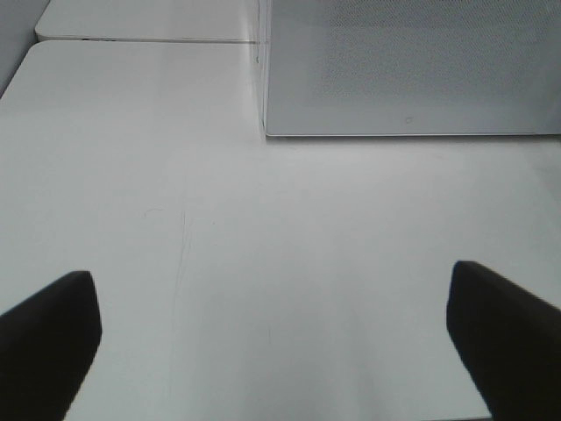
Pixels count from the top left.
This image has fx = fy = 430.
1. right of the claw: the microwave at 413,62? Yes or no?
Yes
2. As seen by the hand camera, should the hand move up or down to line up on the microwave at 413,62? Answer in a sentence.
The gripper, to aim squarely at the microwave at 413,62, must move in the image up.
